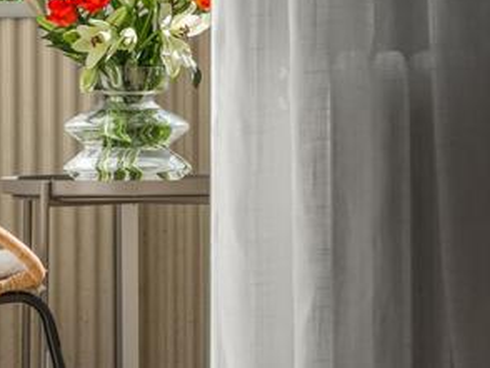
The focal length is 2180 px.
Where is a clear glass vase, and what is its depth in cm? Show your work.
Location: (127, 130)
Endpoints: (105, 179), (155, 67)
Apparent span = √((155 - 105)² + (179 - 67)²) = 123 px
Real span ≈ 22.2 cm
Distance from the camera = focal length × real span / apparent span = 2180 × 22.2 / 123 = 393.5 cm
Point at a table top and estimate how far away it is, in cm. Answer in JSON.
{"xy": [107, 190], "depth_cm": 386.1}
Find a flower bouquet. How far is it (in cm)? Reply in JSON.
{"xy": [122, 50], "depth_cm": 395.5}
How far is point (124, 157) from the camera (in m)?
3.936
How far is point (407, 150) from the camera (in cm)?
280.6
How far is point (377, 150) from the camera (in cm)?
280.6
